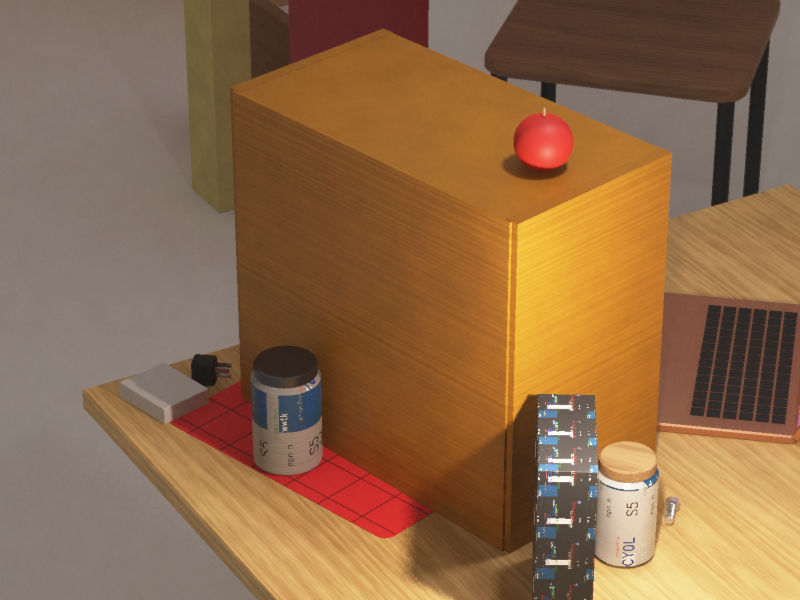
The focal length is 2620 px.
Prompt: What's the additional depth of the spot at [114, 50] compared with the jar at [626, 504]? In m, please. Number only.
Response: 2.68

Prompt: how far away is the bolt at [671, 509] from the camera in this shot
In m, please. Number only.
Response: 2.91

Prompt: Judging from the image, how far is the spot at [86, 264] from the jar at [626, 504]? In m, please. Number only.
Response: 2.06

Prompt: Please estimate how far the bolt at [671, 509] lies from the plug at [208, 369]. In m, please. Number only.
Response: 0.60

